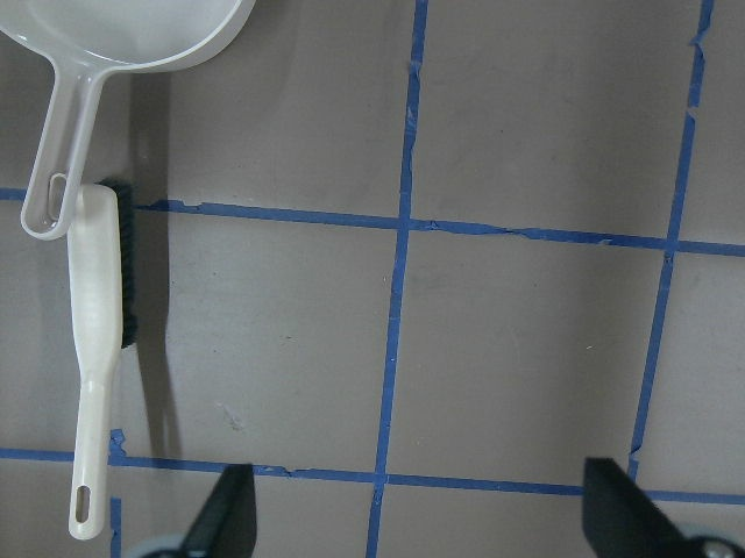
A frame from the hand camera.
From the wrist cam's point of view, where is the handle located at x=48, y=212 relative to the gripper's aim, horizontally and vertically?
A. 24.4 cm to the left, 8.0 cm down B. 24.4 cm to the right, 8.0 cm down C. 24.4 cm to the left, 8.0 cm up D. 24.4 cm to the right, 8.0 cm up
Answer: C
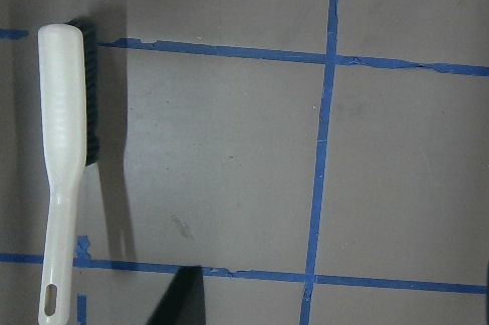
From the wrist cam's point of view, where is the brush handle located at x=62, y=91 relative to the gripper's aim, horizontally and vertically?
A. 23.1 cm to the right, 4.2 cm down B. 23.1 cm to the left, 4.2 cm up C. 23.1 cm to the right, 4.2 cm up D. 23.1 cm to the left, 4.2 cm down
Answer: B
